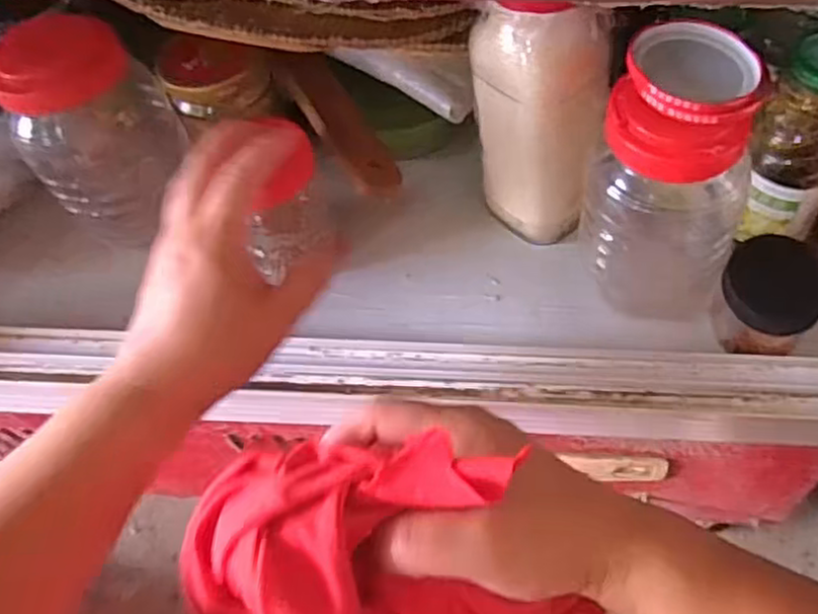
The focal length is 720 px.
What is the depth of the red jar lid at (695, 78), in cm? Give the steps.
Edge pixels: (625, 73), (767, 73)
Real size ≈ 7.7 cm
Size in pixels = 767 - 625 = 142 px
Distance = focal length · real size / size in pixels = 720 · 7.7 / 142 = 39.0 cm
